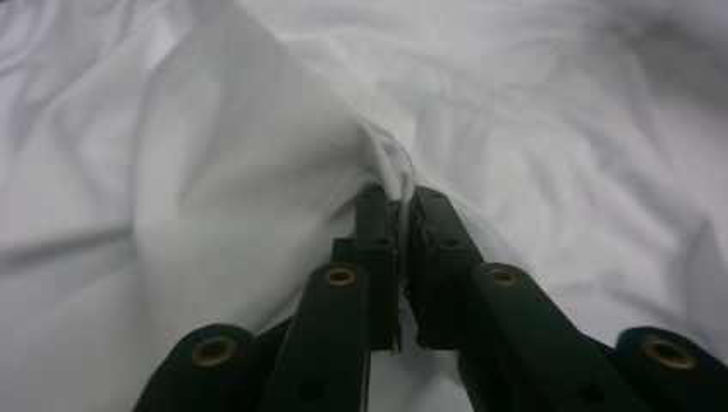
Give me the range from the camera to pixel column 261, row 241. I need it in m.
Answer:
0.119 m
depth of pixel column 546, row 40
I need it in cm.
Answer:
22.3 cm
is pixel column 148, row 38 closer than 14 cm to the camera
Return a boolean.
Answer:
false
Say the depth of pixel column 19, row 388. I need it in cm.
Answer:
10.5 cm
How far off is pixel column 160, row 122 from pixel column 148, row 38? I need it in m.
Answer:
0.058 m
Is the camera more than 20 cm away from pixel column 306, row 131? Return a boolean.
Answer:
false
